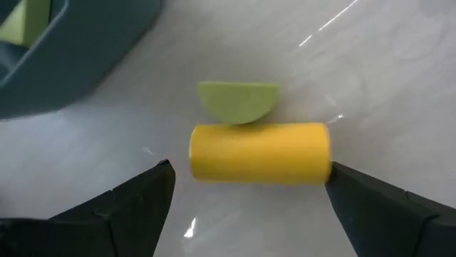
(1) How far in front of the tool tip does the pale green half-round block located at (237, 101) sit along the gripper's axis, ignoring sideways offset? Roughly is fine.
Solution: 1 centimeter.
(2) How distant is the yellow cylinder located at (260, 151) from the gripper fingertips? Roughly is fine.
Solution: 1 centimeter.
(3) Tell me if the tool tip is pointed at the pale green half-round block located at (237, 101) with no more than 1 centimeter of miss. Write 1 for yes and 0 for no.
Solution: 0
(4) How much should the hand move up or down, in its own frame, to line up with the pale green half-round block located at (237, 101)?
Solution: It's 3.1 cm up in the gripper's frame.
